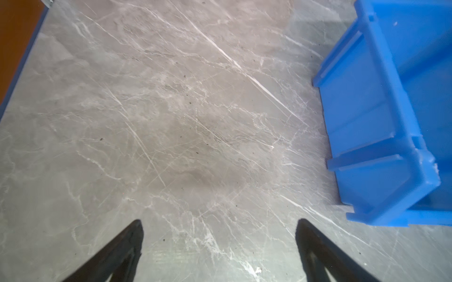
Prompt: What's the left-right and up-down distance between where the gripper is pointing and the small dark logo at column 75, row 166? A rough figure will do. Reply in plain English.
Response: I don't see any small dark logo in this image.

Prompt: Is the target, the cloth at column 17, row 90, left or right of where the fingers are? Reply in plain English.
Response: I can't tell, because I don't see any cloth.

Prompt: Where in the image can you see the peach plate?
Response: The camera can't see the peach plate from here.

Prompt: Checking alignment with the bin at column 366, row 122: does the arm go left or right? Reply in plain English.
Response: Going by the photo, right.

